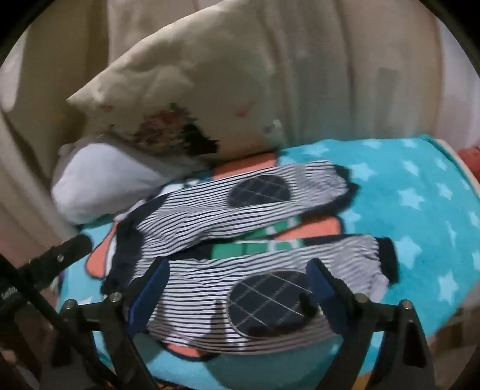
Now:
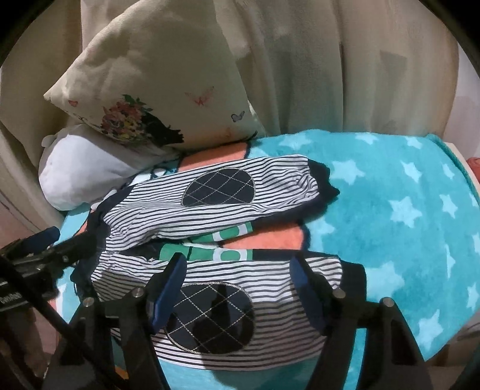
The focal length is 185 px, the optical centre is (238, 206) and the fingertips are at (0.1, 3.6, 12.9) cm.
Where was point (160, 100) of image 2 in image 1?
[206, 111]
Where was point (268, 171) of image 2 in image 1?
[300, 175]
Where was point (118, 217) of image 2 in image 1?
[158, 223]
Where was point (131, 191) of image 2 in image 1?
[167, 199]
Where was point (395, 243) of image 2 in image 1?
[408, 221]
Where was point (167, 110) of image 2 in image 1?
[211, 120]
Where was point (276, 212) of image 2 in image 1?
[317, 206]
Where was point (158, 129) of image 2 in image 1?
[196, 139]
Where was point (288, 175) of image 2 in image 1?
[318, 177]
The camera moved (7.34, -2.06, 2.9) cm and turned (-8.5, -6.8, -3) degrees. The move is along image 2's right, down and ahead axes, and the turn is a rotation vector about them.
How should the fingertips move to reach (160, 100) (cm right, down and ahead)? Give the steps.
Match in image 1: (206, 111)
Lens distortion: too large to triangulate
Depth by eye ≈ 20.8 cm
Right of the camera ≈ -10.6 cm
Down from the camera ≈ -14.5 cm
Offset = (right, down, depth) - fingertips = (-10.6, -14.5, 20.8) - (0.1, 3.6, 12.9) = (-10.7, -18.1, 7.9) cm
Would the fingertips close on that exact spot? no
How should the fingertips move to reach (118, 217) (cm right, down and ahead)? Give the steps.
Match in image 1: (158, 223)
Lens distortion: too large to triangulate
Depth by eye ≈ 26.5 cm
Right of the camera ≈ -20.3 cm
Down from the camera ≈ 1.7 cm
Offset = (right, down, depth) - fingertips = (-20.3, 1.7, 26.5) - (0.1, 3.6, 12.9) = (-20.4, -1.9, 13.6) cm
Would the fingertips close on that exact spot? no
